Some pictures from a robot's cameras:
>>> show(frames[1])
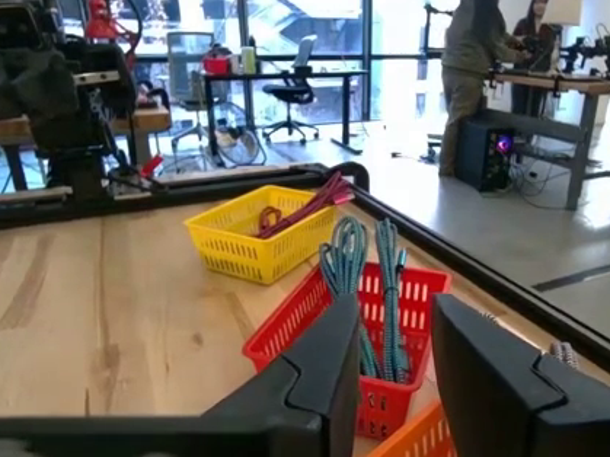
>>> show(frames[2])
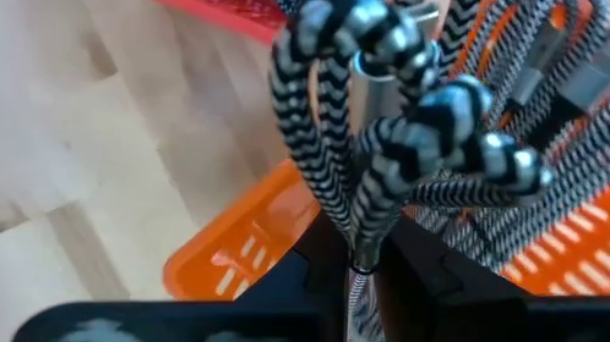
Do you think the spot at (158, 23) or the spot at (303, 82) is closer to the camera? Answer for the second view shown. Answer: the spot at (303, 82)
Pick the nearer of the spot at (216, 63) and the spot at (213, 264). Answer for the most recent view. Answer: the spot at (213, 264)
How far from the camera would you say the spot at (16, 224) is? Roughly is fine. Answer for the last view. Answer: about 7 inches
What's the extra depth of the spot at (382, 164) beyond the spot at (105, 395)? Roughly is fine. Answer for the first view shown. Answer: about 151 inches
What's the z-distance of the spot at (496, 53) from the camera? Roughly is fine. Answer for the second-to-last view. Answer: about 122 inches
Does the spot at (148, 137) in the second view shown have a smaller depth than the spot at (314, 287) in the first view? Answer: yes
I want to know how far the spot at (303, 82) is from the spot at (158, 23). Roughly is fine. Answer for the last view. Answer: about 5 inches
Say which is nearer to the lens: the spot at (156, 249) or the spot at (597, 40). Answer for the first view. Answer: the spot at (156, 249)
